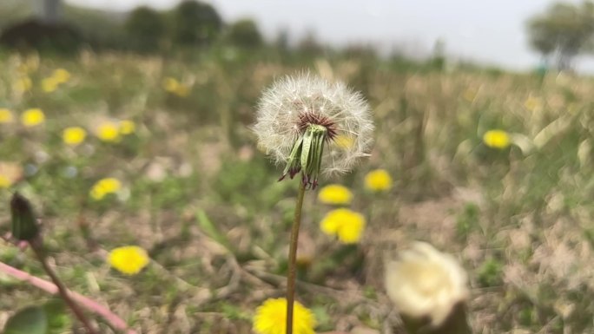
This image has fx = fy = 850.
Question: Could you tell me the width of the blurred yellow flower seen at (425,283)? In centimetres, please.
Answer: about 2.7 centimetres

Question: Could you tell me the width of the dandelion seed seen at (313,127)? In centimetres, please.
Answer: about 4.1 centimetres

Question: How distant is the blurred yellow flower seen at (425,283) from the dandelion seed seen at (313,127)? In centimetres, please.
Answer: about 6.1 centimetres

